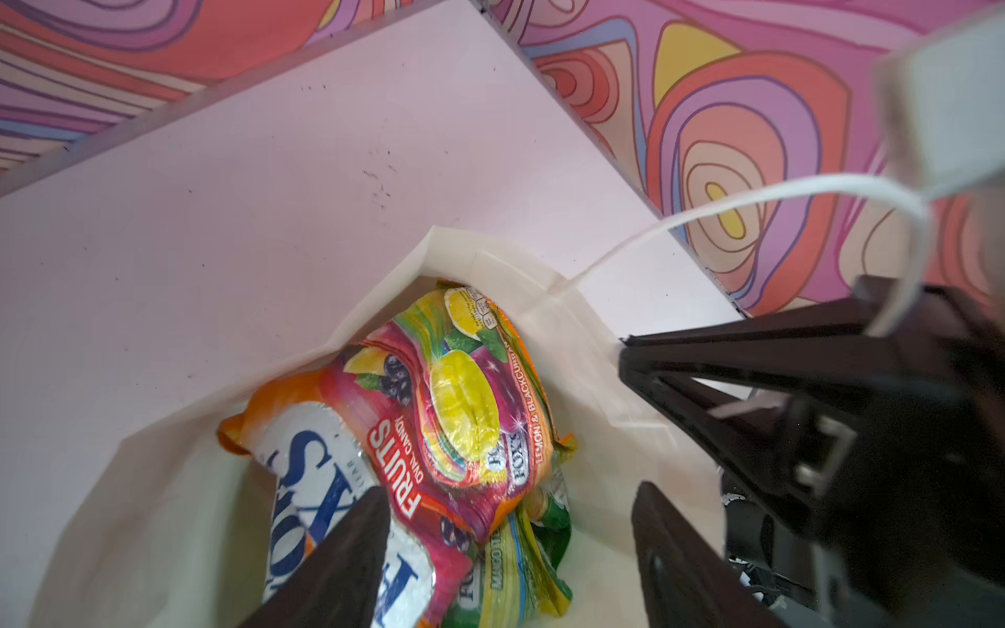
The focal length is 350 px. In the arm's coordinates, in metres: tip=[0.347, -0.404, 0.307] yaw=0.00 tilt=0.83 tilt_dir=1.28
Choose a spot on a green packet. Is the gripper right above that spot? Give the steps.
Green packet: at (511, 587)
Spot straight below the gripper: (451, 478)
Gap right in the picture: about 0.033 m
Gap up in the picture: about -0.049 m
Picture right, in the arm's axes = (cos(yaw), sin(yaw)) = (cos(0.00), sin(0.00)) = (1.000, 0.000)
Picture up, in the arm's axes = (-sin(yaw), cos(yaw)) = (0.000, 1.000)
Move = gap right * picture right + gap up * picture up = 0.033 * (1.000, 0.000) + (-0.049) * (0.000, 1.000) = (0.033, -0.049) m
Target = tip + move = (0.347, -0.404) + (0.033, -0.049) = (0.380, -0.453) m
Length of the move = sqrt(0.033^2 + (-0.049)^2) = 0.059 m
Lined up (within 0.02 m)? 0.059 >= 0.02, so no
